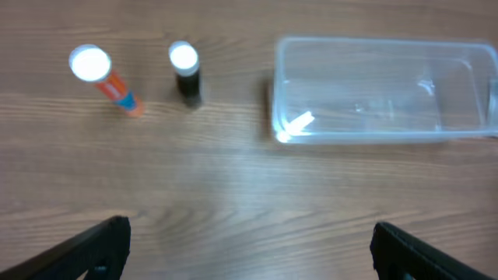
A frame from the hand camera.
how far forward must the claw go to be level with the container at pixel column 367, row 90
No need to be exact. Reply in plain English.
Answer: The approach depth from the fingertips to the container at pixel column 367, row 90 is about 0.36 m.
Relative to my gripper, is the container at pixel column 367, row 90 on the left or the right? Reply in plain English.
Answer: Compared with the jaws, the container at pixel column 367, row 90 is off to the right.
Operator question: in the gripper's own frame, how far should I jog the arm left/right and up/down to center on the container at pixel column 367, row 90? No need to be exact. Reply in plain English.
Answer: The alignment correction needed for the container at pixel column 367, row 90 in the tool frame is 0.20 m right and 0.04 m down.
